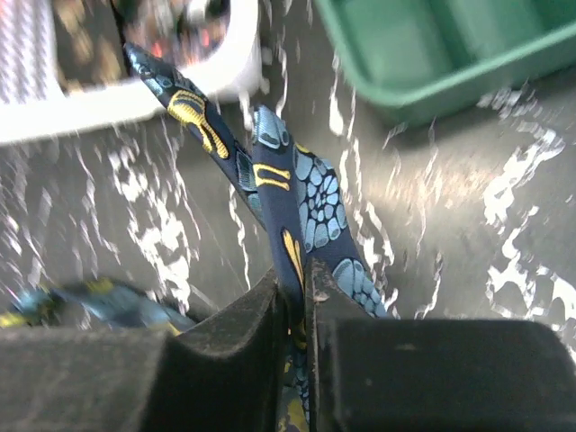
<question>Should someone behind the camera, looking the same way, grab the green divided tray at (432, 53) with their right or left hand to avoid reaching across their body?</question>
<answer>Right</answer>
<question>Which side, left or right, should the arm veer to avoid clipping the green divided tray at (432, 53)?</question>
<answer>Left</answer>
